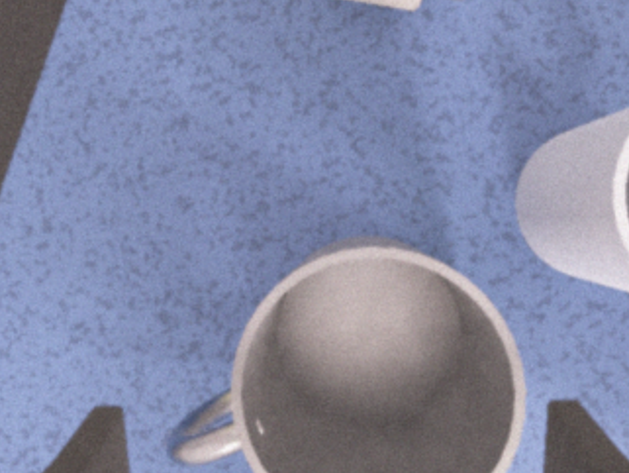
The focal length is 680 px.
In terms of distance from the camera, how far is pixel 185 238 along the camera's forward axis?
1.017 feet

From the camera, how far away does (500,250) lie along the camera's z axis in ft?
0.992

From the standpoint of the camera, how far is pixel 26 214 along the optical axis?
31.4 cm

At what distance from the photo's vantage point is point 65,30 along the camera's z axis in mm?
310

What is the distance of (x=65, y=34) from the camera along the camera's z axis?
31.0cm

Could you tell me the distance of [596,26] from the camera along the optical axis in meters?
0.296
